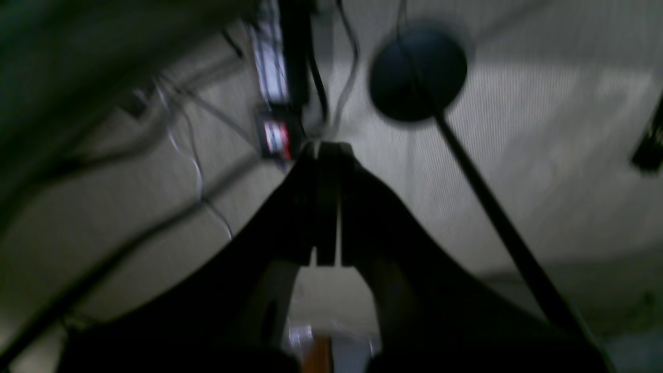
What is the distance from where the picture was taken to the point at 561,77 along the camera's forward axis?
0.393 meters
